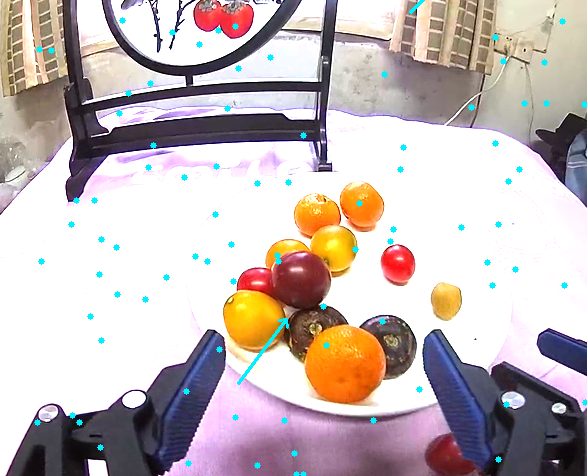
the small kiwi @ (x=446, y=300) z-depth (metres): 0.21
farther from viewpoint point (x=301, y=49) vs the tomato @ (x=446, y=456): point (x=301, y=49)
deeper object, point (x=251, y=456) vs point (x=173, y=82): point (x=173, y=82)
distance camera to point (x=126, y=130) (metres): 0.39
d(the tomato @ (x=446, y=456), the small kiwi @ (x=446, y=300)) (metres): 0.11
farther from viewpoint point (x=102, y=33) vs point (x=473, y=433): point (x=102, y=33)
